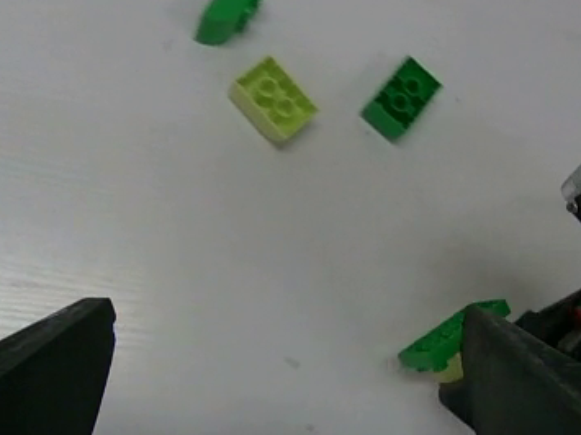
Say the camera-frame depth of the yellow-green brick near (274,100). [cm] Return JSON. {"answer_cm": 40.4}
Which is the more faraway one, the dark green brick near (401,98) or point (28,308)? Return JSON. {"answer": "dark green brick near (401,98)"}
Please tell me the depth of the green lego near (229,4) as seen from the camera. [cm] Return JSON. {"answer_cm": 39.3}
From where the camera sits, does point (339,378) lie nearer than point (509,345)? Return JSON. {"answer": false}
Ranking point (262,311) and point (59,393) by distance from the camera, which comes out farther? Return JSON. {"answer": "point (262,311)"}
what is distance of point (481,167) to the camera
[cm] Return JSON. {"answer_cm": 45.4}
